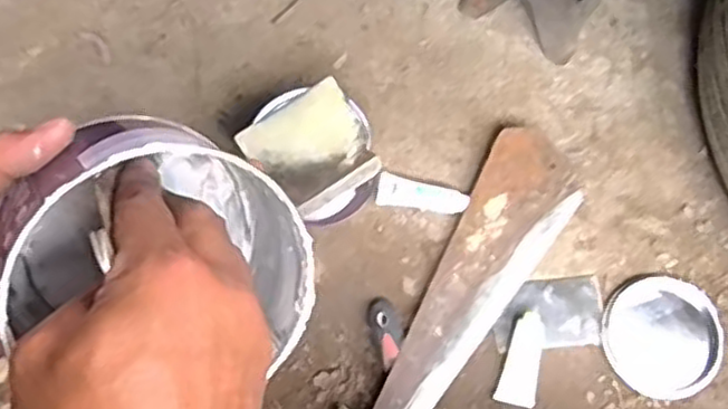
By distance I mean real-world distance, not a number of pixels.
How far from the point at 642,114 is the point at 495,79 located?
17.5 centimetres

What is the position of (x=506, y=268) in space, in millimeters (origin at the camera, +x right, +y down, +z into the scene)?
(148, 67, 787)

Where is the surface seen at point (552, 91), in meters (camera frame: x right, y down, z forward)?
(0.219, -0.132, 0.881)

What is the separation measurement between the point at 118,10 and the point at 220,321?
80.5 cm

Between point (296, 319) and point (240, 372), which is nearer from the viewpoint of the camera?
point (240, 372)

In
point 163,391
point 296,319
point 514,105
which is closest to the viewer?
point 163,391

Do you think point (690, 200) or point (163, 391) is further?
point (690, 200)

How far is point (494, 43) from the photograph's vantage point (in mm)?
909

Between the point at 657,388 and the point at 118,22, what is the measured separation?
2.488 feet

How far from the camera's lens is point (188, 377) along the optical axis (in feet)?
0.85

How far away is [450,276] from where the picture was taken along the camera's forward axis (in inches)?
30.99

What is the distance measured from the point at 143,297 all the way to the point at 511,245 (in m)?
0.58

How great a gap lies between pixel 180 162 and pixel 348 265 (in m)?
0.43

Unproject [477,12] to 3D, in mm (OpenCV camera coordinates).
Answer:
(136, -230, 916)

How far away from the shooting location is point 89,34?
0.98 metres

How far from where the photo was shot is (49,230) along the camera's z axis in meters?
0.36

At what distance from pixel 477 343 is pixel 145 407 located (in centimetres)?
56.3

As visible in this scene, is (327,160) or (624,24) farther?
(624,24)

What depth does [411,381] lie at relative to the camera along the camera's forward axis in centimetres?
76.8

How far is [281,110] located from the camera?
31.09 inches

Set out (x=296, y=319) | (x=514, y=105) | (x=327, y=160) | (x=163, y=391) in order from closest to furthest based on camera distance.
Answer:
(x=163, y=391) → (x=296, y=319) → (x=327, y=160) → (x=514, y=105)

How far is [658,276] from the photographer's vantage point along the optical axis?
0.79 m

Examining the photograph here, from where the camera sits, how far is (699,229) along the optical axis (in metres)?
0.80
